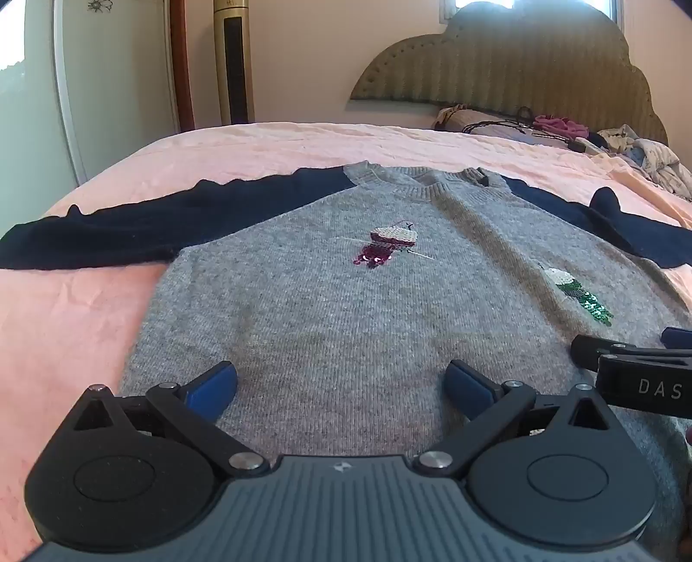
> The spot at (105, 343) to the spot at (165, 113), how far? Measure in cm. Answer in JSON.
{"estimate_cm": 132.6}
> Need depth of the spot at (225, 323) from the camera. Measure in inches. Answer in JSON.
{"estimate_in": 6.4}
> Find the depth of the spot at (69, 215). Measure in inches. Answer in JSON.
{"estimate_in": 10.0}
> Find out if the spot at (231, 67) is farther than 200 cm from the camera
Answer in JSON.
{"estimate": false}
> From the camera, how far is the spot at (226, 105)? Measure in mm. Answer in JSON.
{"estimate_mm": 986}
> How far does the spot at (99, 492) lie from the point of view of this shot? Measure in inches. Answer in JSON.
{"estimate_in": 1.5}
